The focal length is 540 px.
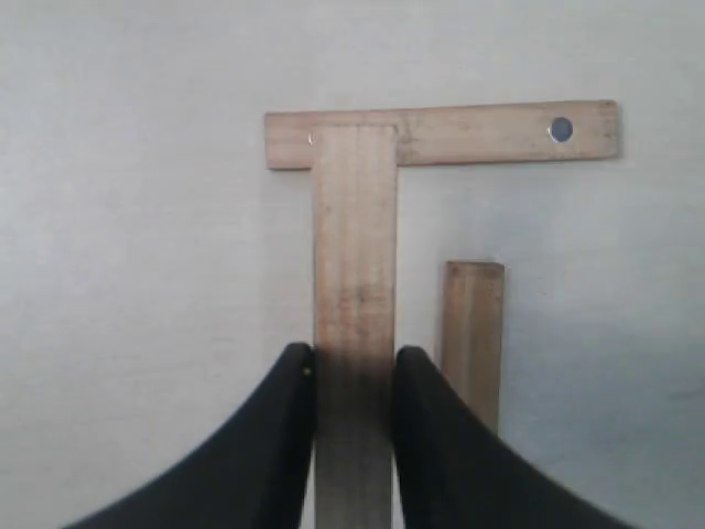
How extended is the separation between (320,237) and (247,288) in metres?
0.084

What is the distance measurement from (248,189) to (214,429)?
0.080 meters

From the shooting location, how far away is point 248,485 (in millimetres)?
65

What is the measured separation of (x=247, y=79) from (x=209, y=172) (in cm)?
3.3

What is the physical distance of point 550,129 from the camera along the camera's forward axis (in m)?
0.178

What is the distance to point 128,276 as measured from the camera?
17.9 cm

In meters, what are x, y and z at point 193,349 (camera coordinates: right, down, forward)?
(-0.052, 0.036, 0.179)

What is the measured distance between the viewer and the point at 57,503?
180 mm

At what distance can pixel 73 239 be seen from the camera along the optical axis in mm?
179

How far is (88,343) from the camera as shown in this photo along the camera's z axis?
179 mm

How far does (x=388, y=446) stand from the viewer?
78 mm

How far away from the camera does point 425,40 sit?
0.179 m

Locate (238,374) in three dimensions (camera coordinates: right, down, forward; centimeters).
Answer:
(-3.7, 4.4, 17.9)

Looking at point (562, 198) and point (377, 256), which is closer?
point (377, 256)

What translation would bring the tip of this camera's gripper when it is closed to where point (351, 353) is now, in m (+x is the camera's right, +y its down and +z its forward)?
(-0.001, -0.010, -0.017)

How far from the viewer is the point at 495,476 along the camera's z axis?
6.8cm

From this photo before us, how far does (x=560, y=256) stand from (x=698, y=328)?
2.00 inches

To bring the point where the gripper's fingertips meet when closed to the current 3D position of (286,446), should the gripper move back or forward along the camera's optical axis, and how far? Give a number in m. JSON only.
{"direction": "back", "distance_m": 0.043}

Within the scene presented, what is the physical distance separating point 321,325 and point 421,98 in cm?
10.3

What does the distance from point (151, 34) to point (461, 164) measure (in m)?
0.110

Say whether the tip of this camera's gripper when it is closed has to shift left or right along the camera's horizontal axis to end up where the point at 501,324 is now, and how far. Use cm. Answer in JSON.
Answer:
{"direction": "right", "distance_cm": 4.6}

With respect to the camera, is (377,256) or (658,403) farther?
(658,403)

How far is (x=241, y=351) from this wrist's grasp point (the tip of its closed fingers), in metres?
0.071

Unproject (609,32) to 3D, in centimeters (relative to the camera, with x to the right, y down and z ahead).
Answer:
(8.4, -6.8, 17.8)

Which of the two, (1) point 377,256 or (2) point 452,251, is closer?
(1) point 377,256
